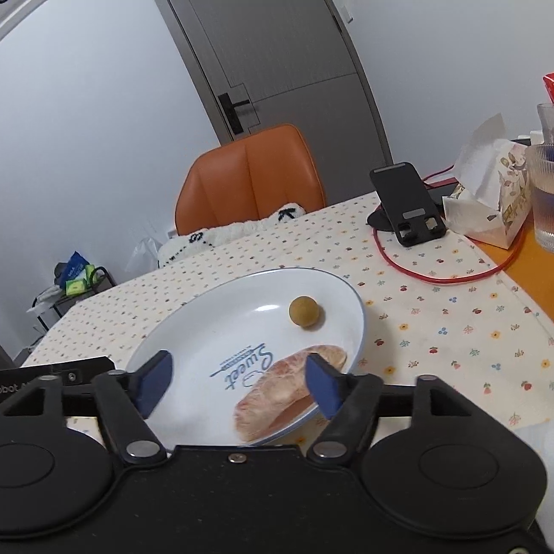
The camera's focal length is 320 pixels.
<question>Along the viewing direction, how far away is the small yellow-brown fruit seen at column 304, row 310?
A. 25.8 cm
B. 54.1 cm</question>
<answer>A</answer>
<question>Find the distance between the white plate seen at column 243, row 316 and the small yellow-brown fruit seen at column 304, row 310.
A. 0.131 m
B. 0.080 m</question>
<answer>B</answer>
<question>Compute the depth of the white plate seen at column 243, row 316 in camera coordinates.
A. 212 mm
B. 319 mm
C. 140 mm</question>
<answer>B</answer>
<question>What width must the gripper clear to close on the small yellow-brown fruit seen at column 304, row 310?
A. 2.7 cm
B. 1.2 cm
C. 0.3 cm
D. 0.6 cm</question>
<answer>A</answer>
